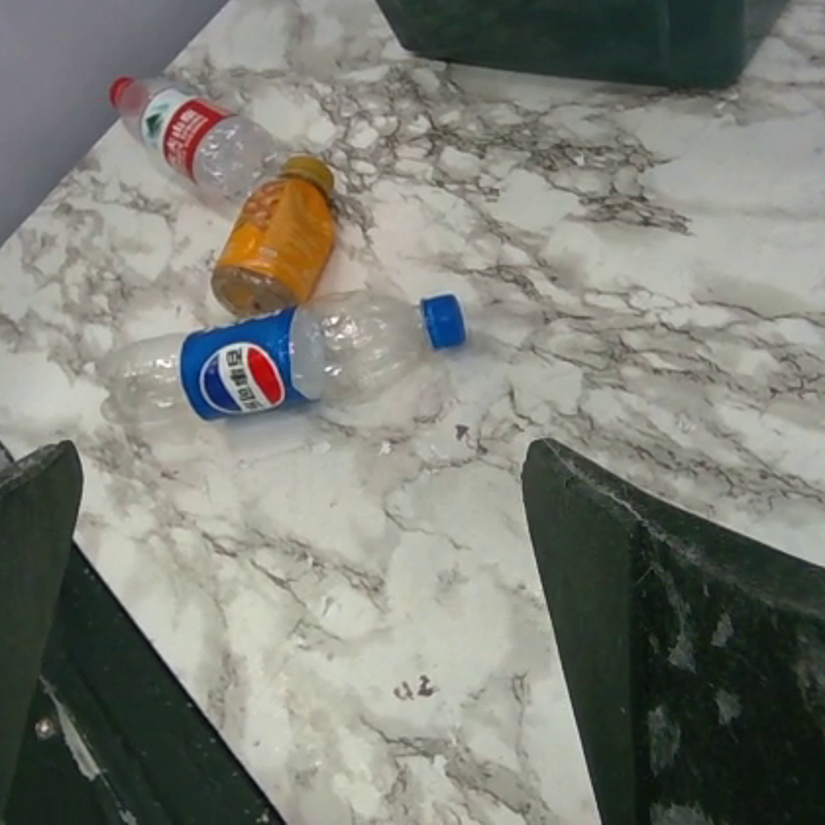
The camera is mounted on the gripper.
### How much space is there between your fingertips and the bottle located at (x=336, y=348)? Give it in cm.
33.6 centimetres

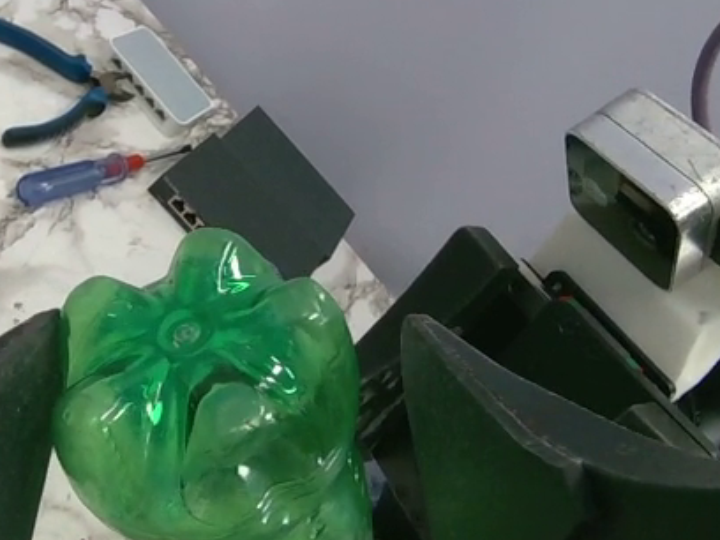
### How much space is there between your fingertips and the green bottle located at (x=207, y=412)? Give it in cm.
3.5 centimetres

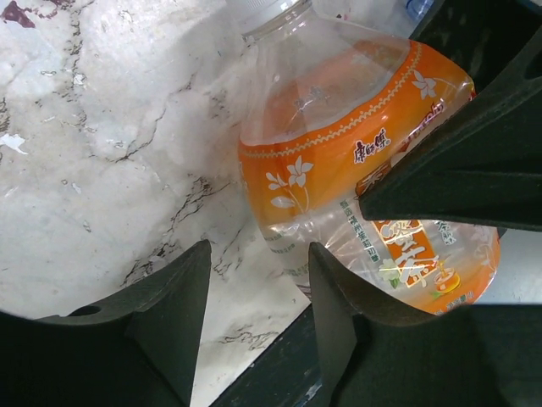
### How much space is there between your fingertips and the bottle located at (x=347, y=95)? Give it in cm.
7.4 centimetres

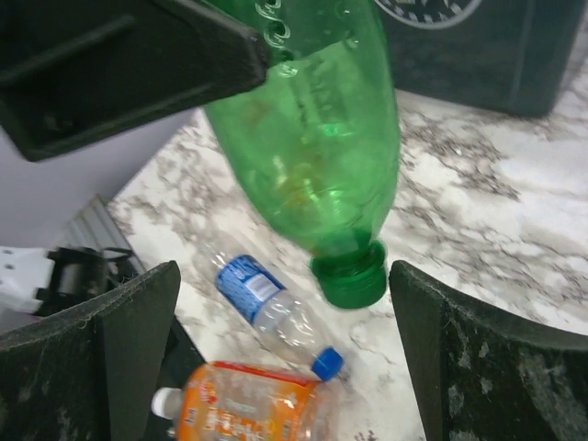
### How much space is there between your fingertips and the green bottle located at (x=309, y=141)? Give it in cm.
6.2 centimetres

